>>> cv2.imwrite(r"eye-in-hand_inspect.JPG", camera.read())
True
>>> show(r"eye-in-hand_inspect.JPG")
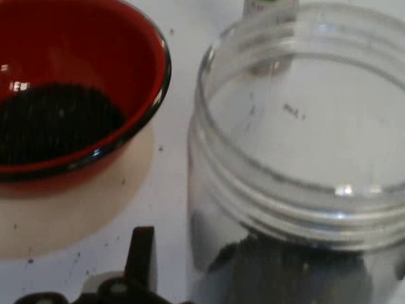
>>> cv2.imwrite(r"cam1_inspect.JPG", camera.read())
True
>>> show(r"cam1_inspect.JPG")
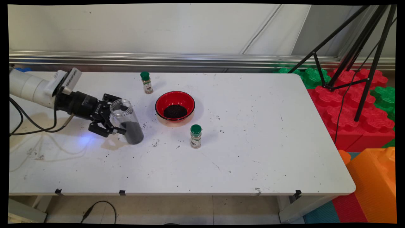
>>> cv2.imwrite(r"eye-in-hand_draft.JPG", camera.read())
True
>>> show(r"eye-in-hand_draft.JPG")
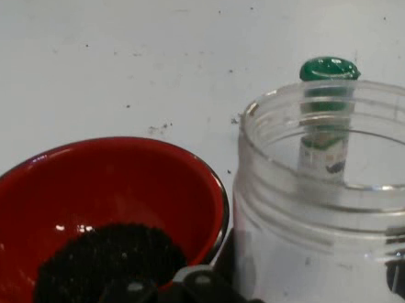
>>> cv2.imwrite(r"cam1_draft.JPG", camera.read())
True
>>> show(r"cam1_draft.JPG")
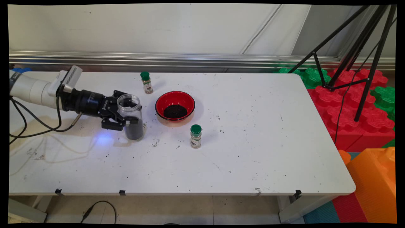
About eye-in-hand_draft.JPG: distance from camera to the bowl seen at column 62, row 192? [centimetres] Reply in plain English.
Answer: Roughly 38.3 centimeters.
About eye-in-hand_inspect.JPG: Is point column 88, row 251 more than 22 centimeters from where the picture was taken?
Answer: Yes.
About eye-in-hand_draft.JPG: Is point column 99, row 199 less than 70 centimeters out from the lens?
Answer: Yes.
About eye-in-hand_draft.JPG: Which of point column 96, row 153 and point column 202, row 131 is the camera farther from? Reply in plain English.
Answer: point column 202, row 131
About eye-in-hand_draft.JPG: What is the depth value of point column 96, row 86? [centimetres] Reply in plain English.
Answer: It's 56.3 centimeters away.
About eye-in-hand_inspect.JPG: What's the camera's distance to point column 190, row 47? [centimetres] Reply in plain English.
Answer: Roughly 41.7 centimeters.
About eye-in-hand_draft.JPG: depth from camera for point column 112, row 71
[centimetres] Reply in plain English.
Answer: Roughly 58.5 centimeters from the viewpoint.
